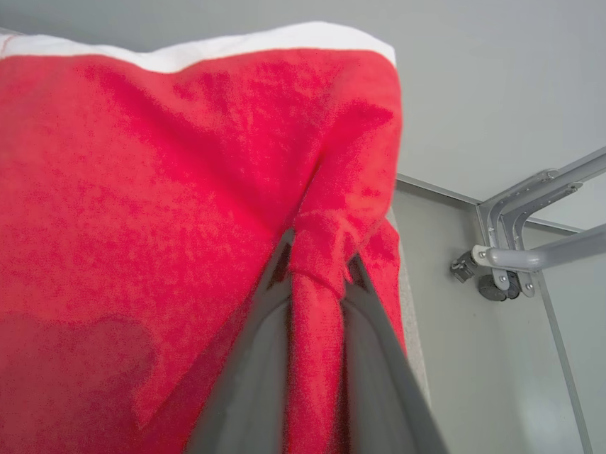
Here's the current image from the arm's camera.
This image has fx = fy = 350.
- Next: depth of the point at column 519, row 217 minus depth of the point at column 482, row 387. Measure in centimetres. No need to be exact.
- 11cm
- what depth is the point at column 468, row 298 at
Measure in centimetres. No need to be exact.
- 69cm
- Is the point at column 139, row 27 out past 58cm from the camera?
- nope
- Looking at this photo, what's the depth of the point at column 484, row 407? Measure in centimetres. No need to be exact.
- 62cm
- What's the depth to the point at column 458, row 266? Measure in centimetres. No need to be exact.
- 69cm
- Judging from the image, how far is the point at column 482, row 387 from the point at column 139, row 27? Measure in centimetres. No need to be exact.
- 79cm
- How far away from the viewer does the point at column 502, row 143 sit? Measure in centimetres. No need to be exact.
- 62cm
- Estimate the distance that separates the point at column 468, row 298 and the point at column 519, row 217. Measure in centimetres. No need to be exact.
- 22cm
